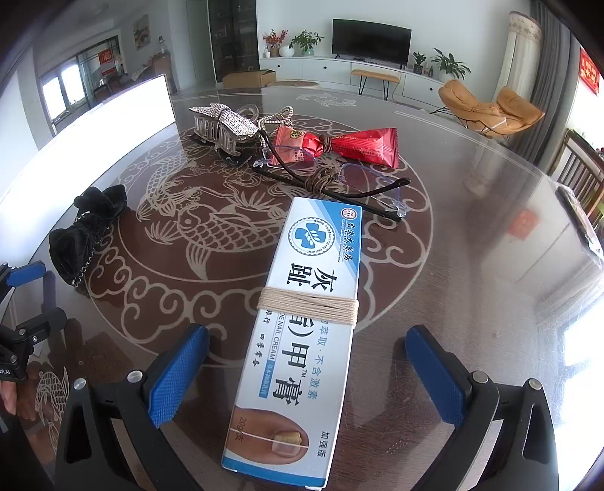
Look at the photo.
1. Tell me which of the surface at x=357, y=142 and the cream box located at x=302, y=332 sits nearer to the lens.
the cream box located at x=302, y=332
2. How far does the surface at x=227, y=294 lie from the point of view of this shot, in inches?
5.1 in
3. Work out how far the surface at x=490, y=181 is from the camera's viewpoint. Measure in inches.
8.5 in
